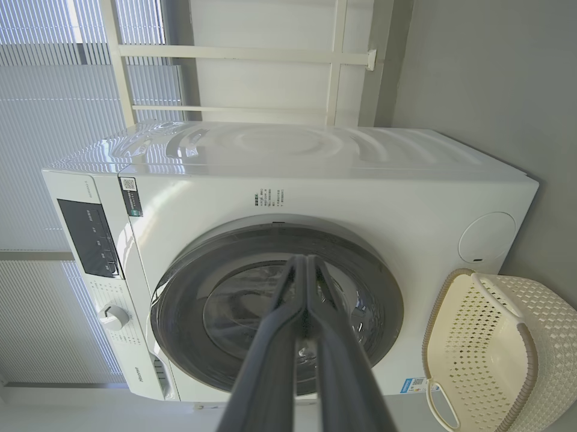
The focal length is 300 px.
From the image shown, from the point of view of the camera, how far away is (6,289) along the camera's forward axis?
1471 millimetres

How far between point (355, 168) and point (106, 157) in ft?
1.291

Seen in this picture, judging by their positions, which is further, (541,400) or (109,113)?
(109,113)

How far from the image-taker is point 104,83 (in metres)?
1.047

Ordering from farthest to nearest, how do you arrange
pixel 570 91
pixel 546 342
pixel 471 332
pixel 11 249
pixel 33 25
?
1. pixel 11 249
2. pixel 33 25
3. pixel 471 332
4. pixel 570 91
5. pixel 546 342

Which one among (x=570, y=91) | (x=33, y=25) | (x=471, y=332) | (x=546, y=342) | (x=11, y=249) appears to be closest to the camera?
(x=546, y=342)

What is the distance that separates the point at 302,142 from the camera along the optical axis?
56.9 cm

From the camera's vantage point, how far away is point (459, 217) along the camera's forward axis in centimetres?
45.8

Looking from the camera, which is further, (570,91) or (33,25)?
(33,25)

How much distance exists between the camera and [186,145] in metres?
0.540

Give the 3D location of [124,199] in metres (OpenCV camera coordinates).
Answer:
(-0.241, -0.025, 0.438)

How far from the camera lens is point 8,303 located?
151.2cm

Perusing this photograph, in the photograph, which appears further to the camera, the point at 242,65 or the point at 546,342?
the point at 242,65

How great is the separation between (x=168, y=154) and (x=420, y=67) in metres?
0.807

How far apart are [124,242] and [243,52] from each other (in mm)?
785

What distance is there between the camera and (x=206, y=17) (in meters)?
0.986

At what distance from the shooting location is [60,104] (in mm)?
1073

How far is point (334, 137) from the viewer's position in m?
0.601

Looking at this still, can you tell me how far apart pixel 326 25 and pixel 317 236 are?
90.7cm

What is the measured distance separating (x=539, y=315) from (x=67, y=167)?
0.687 m

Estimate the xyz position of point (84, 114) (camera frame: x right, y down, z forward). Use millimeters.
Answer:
(-761, -380, 1094)

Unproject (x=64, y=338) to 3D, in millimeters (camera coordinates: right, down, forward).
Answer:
(-1273, 698, 1657)

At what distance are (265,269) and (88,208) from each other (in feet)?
0.943
